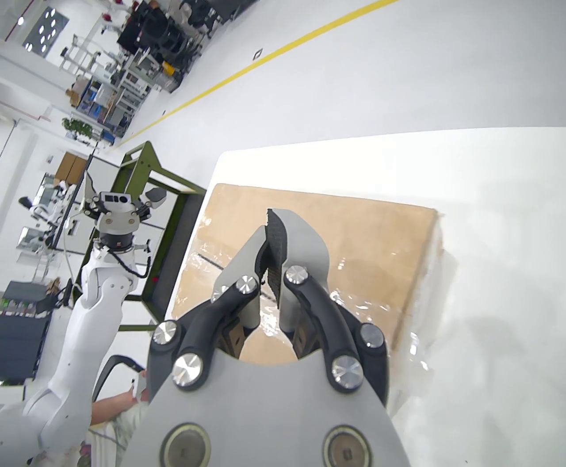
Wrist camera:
[request] Camera-to-surface at (327, 88) range? I need it in centimetres. A rough figure will do.
[reply] Looks like 137 centimeters.
[request] quick q: the surface at (346, 264) farther from cam than the surface at (491, 318)? (Y/N)
[reply] N.
[request] The surface at (60, 101) — depth? I need it in centimetres. A rough figure will do.
[reply] Somewhere near 442 centimeters.
[request] I want to know how far the surface at (472, 273) is from the camera. I need it in centimetres. A rough figure will do.
[reply] It's about 24 centimeters away.
[request] Please tell me the depth of the surface at (264, 168) as seen from the camera. I need it in centimetres. A rough figure will do.
[reply] Maybe 54 centimeters.
[request] For this image, determine the depth of the surface at (161, 90). I need it in centimetres. A rough figure will do.
[reply] It's roughly 428 centimeters from the lens.
[request] Report the point-to-point distance between the surface at (264, 168) and the surface at (491, 318). I need it in centimetres. A rough figure will do.
[reply] About 50 centimeters, straight-line.
